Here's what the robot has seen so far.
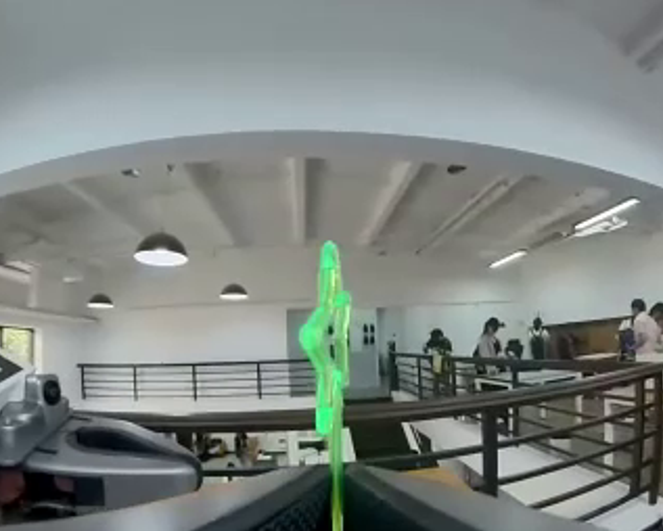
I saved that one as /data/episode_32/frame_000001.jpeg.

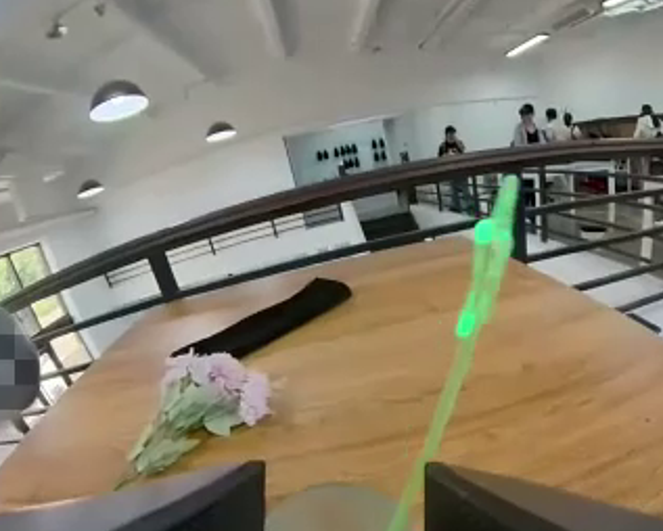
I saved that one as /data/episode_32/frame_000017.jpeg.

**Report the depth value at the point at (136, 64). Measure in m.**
3.85 m

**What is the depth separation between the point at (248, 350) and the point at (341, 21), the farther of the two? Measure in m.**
3.96 m

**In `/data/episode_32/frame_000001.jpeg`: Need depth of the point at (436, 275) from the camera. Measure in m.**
6.58 m

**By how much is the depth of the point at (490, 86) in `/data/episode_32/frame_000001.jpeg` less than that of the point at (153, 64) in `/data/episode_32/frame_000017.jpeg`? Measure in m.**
2.56 m

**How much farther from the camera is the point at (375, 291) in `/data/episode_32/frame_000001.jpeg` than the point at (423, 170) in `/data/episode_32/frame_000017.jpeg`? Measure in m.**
5.46 m

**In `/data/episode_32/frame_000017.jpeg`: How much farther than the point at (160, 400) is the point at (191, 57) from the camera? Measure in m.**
3.84 m

